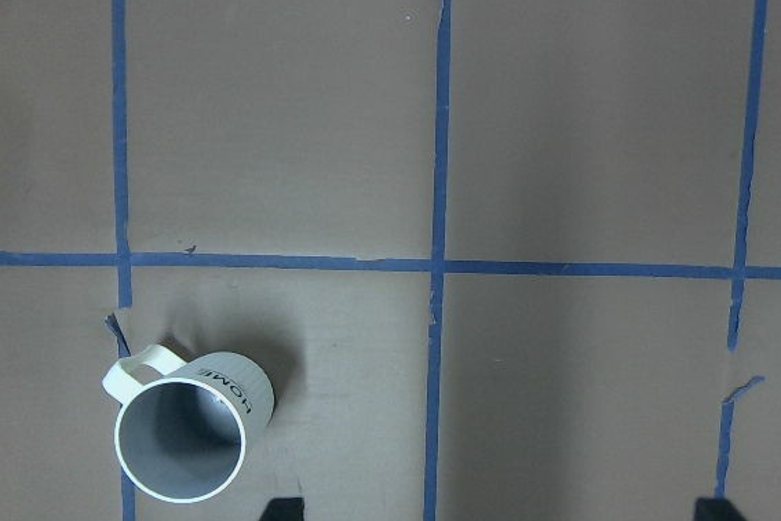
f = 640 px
Which way is the cup located at (188, 423) from the fingertips, left or right, and how far? Measure in centimeters. Number only. Use signs: + is right.
Answer:
-21.8
How far is the cup located at (188, 423) beyond where the jaws currently end, along the gripper axis? Measure in centimeters. Number only.
Answer:
33.5
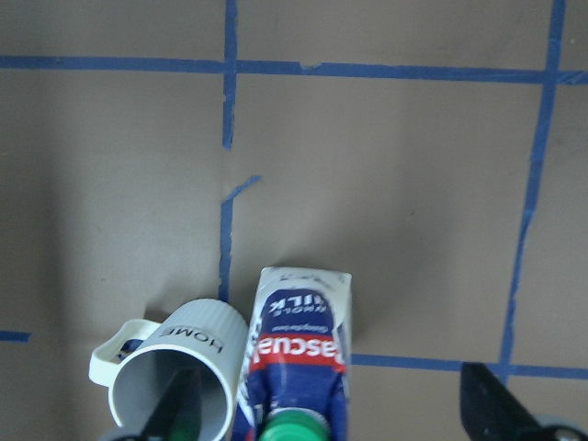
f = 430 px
Which way is the cup located at (203, 337) from the fingertips, left or right, and how far? Measure in centimeters. Number only. Count right as positive.
Answer:
-7.7
How far is the cup located at (203, 337) beyond where the jaws currently end, along the gripper axis? Measure in centimeters. Number only.
Answer:
13.4
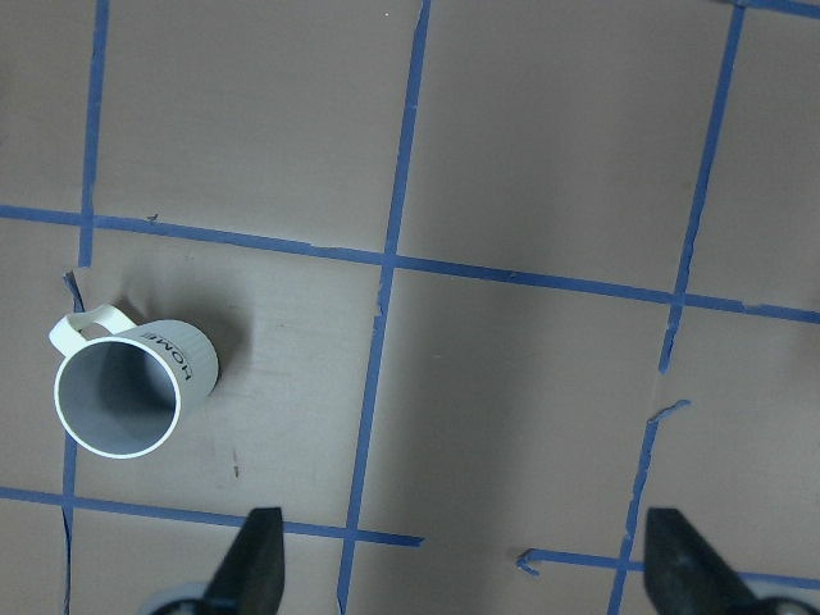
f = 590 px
Which way is the cup located at (126, 385) from the fingertips, left or right, and how far? Measure in centimeters. Number only. Count right as positive.
Answer:
-24.5
How far is the cup located at (126, 385) beyond where the jaws currently end, along the gripper axis? Measure in centimeters. Number only.
Answer:
31.2
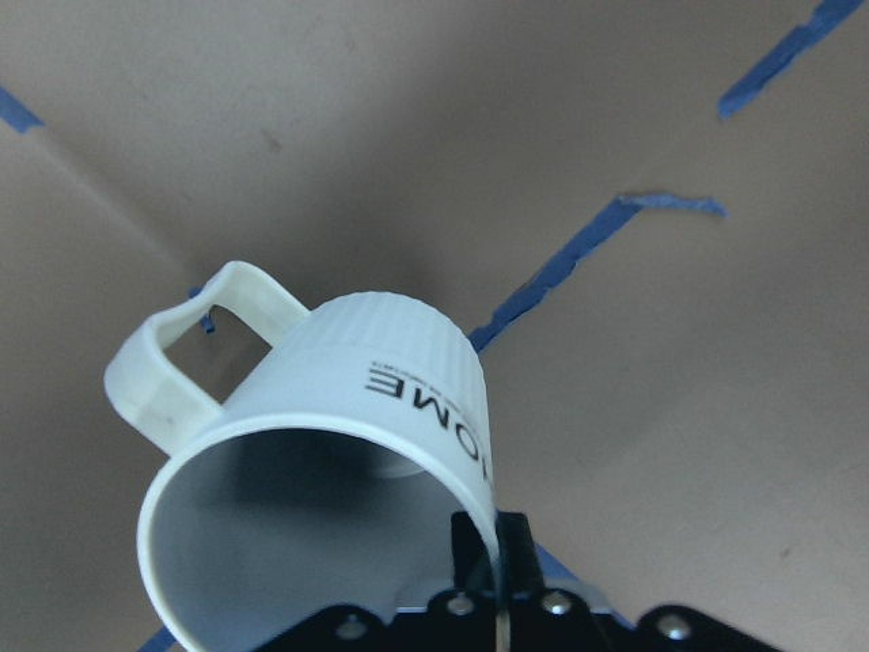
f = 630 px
Which way is the cup located at (303, 496) from the fingertips, left or right, and how far? Measure in centimeters. Number only. Positive means right.
Answer:
-5.7
How far is the cup located at (303, 496) beyond where the jaws currently end, along the gripper axis? Measure in centimeters. Number only.
Answer:
4.7
